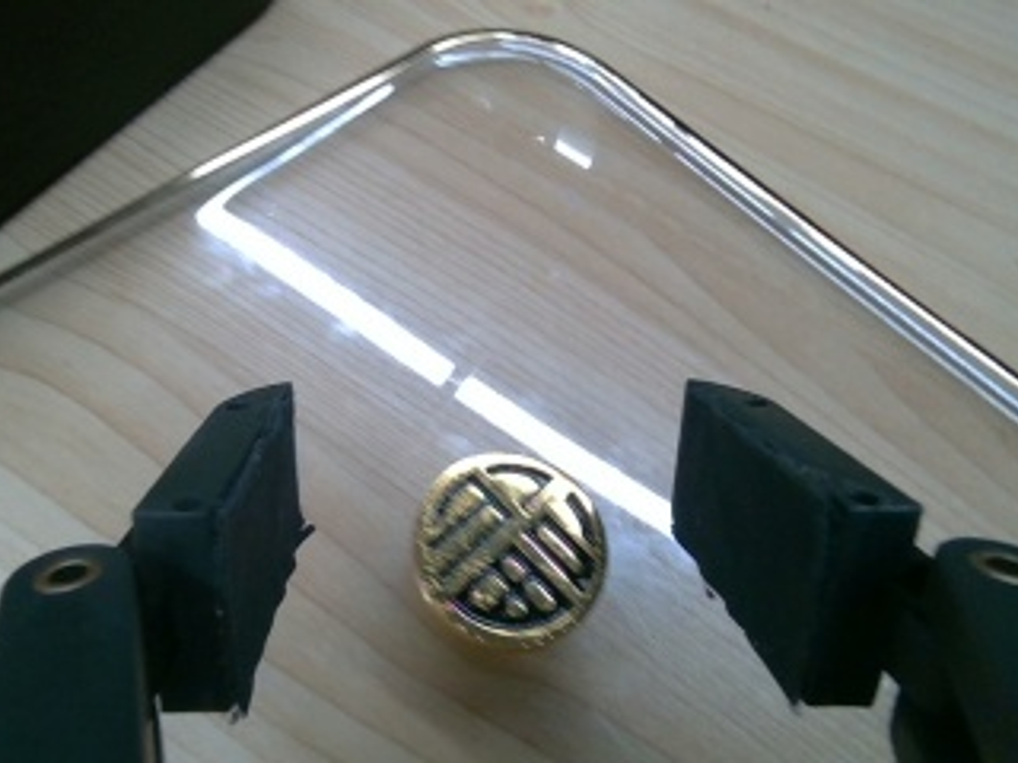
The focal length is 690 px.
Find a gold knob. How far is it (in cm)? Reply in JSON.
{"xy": [513, 551], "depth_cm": 11.8}
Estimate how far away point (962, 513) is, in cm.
15.3
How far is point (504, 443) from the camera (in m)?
0.16
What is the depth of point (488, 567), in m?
0.12
